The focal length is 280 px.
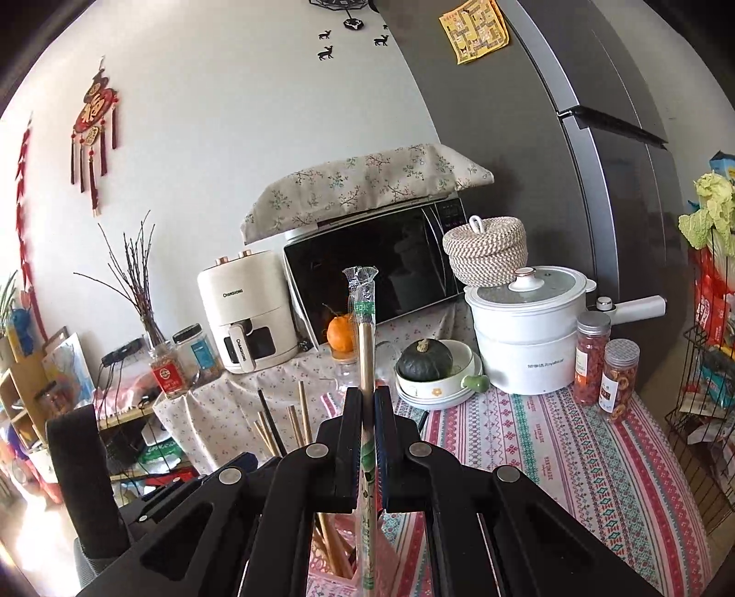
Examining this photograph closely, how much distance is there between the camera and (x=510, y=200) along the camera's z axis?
67.4 cm

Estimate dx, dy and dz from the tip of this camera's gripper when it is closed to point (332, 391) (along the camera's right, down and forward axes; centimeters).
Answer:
(-9.7, 14.1, 58.3)

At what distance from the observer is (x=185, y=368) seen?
2.151 ft

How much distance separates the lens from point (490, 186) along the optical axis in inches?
28.53

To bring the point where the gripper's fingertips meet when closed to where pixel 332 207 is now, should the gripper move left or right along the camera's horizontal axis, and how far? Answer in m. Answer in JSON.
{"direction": "left", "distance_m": 0.078}

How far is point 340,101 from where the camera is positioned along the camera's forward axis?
77.1 cm

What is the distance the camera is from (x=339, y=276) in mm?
618

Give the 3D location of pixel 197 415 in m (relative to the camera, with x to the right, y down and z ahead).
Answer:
(-0.471, 0.253, 0.642)

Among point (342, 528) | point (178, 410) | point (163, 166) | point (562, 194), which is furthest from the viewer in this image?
point (163, 166)

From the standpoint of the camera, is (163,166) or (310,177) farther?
(163,166)

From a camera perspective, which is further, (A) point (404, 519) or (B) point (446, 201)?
(B) point (446, 201)

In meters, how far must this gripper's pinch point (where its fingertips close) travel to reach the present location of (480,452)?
0.329

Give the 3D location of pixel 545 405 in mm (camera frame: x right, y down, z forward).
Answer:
(295, 139, 396)

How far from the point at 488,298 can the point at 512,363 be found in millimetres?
118

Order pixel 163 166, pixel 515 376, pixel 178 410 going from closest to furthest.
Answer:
pixel 515 376, pixel 178 410, pixel 163 166

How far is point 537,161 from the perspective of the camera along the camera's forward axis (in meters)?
0.513

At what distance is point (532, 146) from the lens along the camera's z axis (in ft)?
1.651

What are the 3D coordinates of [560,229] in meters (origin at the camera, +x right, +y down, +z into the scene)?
(0.460, -0.226, 0.544)

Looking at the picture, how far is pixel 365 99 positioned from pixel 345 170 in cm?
53.3

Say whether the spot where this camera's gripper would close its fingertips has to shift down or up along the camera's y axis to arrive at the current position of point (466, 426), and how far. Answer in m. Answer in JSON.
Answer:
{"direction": "down", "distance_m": 0.136}

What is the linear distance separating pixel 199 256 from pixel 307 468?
0.963 metres

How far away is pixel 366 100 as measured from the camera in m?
0.786

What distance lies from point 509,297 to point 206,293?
2.209 feet

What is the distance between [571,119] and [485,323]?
486 millimetres

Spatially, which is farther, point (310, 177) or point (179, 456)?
point (179, 456)

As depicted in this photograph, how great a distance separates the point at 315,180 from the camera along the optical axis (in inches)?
21.11

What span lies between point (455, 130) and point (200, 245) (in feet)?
3.066
